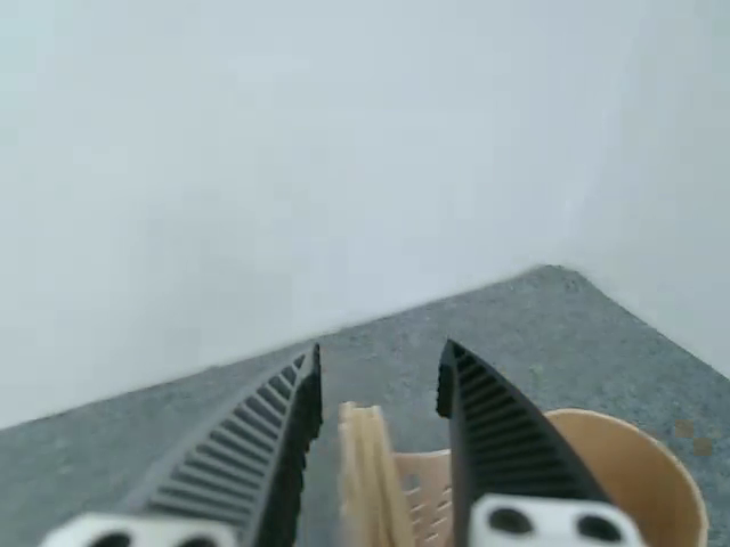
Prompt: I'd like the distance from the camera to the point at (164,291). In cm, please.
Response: 41.5 cm.

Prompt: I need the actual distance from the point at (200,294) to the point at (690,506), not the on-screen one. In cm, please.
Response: 36.1 cm.

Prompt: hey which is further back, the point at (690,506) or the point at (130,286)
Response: The point at (130,286).

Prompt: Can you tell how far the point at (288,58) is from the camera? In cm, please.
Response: 36.5 cm.

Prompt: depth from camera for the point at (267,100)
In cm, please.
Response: 37.4 cm.

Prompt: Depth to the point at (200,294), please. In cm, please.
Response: 43.5 cm.

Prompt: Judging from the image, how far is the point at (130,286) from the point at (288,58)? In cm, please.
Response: 20.7 cm.

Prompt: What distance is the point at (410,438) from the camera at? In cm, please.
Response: 44.6 cm.

